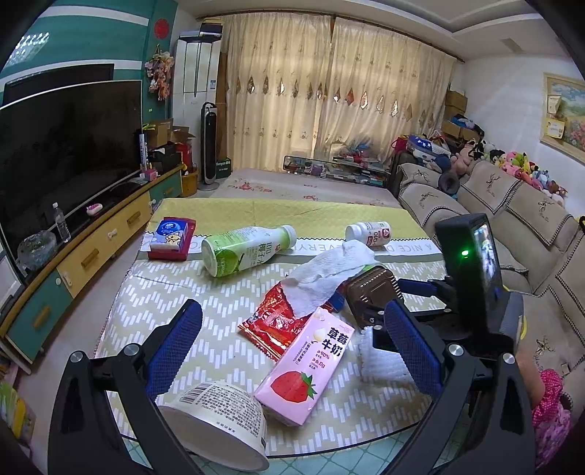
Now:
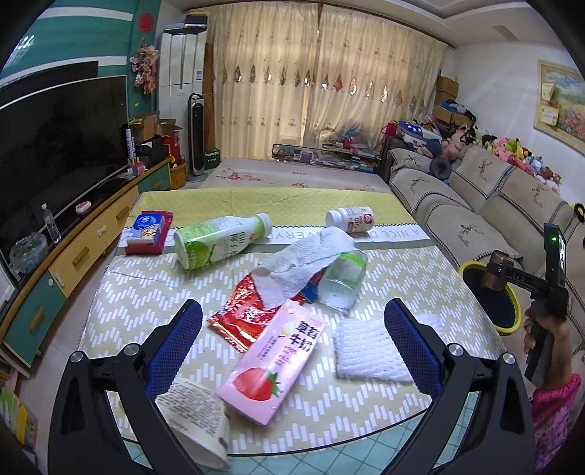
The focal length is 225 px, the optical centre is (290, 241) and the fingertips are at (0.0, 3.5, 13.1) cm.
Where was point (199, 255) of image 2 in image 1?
[228, 263]
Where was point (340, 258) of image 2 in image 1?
[364, 270]
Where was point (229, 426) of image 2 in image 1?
[267, 427]
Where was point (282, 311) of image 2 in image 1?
[314, 318]
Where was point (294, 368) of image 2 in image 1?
[326, 372]
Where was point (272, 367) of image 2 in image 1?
[307, 370]
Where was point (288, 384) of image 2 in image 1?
[322, 386]
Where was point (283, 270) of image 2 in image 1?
[310, 281]
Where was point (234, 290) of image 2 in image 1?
[264, 299]
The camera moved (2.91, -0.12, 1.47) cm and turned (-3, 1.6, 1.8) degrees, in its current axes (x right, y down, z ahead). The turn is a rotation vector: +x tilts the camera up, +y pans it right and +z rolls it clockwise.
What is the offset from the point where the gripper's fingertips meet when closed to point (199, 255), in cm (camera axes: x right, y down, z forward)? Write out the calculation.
Same point in image 1: (228, 263)
Lens distortion: too large to triangulate
Depth by eye: about 28.3 cm
Right of the camera: about -12.1 cm
Down from the camera: about 1.9 cm
From the fingertips = (right, down, depth) - fingertips = (-12.1, 1.9, 28.3) - (0.0, 3.5, 13.1) = (-12.1, -1.6, 15.2) cm
Between the fingers? no
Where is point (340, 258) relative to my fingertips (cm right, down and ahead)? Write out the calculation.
Same point in image 1: (364, 270)
Lens distortion: too large to triangulate
Depth by eye: about 28.7 cm
Right of the camera: about 6.5 cm
Down from the camera: about 2.3 cm
From the fingertips = (right, down, depth) - fingertips = (6.5, 2.3, 28.7) - (0.0, 3.5, 13.1) = (6.5, -1.2, 15.6) cm
Between the fingers? no
